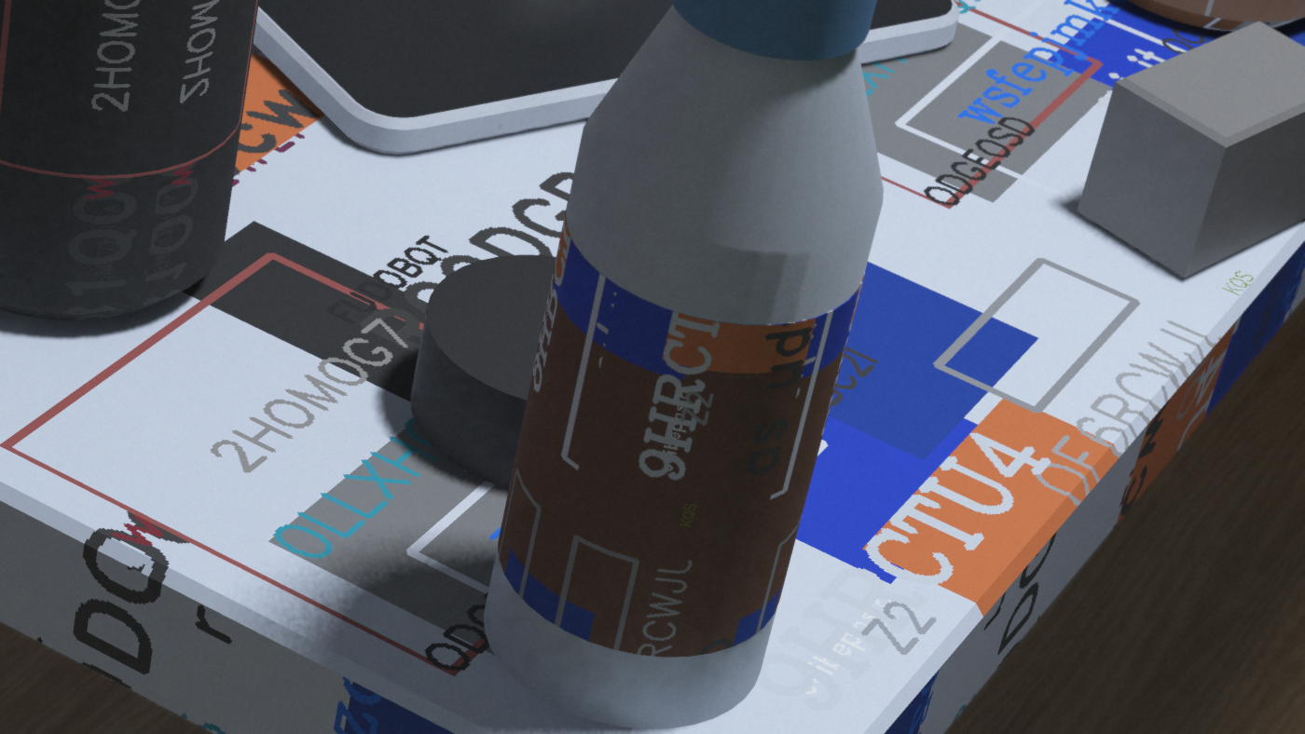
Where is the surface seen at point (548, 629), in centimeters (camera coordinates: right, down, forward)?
(-1.6, 4.1, 58.3)

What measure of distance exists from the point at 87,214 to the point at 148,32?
3.7cm

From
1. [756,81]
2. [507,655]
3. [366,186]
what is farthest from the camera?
[366,186]

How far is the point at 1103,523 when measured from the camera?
0.69 m

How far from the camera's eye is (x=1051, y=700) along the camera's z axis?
1758 mm

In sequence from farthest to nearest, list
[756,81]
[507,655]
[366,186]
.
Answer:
[366,186]
[507,655]
[756,81]

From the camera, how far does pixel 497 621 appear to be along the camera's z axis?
0.59 m

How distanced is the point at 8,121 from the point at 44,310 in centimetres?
3.8

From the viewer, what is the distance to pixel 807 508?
64.6 cm

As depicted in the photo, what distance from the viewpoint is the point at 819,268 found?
0.54 metres

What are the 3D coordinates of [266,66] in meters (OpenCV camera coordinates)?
(-0.077, -0.060, 0.736)

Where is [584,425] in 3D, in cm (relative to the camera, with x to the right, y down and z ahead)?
(-1.0, 0.9, 56.2)

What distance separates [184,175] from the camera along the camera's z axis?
0.64m

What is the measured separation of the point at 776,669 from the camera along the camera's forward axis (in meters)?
0.61

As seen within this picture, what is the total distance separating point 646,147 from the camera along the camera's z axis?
539mm

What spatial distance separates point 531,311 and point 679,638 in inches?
3.52

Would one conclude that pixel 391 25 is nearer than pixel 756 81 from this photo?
No

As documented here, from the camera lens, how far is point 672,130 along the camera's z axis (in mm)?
536

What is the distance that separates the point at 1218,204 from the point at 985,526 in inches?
4.32

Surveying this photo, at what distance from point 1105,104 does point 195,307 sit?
22.4cm

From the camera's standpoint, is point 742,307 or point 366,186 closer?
point 742,307

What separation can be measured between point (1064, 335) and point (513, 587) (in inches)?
6.44

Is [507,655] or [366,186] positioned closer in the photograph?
[507,655]
